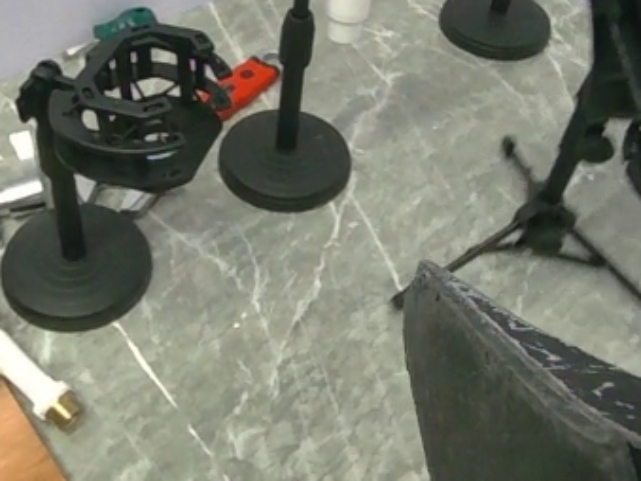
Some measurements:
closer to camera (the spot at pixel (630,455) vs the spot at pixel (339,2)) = The spot at pixel (630,455).
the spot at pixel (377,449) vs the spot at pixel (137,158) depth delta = 11.0 centimetres.
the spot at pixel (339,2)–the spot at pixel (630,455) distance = 51.0 centimetres.
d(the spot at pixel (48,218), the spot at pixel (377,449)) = 28.9 centimetres.
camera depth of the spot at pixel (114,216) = 61.2 centimetres.
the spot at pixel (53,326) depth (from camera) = 55.6 centimetres.
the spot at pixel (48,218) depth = 59.9 centimetres.
